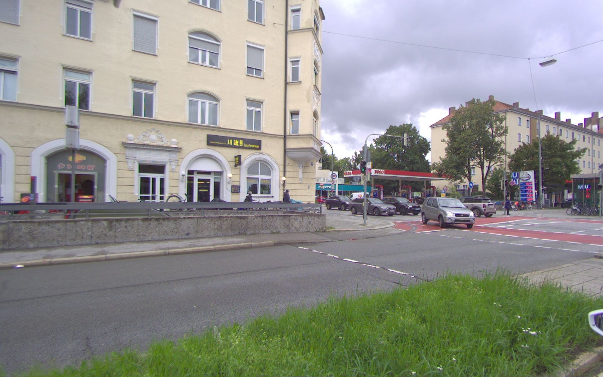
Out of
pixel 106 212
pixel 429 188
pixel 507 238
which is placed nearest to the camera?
pixel 106 212

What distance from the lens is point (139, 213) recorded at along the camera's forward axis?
981 cm

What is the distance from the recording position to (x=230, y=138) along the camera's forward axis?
63.4 ft

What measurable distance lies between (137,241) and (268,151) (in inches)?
497

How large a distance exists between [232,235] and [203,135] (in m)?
9.98

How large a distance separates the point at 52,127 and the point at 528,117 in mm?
70527

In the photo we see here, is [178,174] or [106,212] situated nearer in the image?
[106,212]

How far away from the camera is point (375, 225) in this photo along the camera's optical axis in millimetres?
14764

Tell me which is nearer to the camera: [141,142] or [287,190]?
[141,142]

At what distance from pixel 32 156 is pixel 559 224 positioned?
26374 millimetres

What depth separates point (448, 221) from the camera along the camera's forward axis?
17.9 m

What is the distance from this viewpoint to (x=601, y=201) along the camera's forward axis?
2860 cm

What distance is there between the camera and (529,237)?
1145 cm

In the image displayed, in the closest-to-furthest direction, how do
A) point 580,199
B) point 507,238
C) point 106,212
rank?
point 106,212
point 507,238
point 580,199

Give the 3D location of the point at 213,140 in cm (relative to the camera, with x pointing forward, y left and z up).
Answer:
(1884, 550, 295)

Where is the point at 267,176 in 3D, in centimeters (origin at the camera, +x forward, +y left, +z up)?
(2097, 245, 96)

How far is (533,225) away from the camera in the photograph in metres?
15.8

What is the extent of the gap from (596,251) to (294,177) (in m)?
16.4

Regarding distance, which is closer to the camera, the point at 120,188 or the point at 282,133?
the point at 120,188

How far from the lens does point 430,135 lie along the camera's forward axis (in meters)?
68.1

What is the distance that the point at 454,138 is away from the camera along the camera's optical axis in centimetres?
3917

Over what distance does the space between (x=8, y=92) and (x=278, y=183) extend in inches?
566

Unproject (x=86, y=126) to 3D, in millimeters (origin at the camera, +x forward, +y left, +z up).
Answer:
(15666, 11010, 3143)
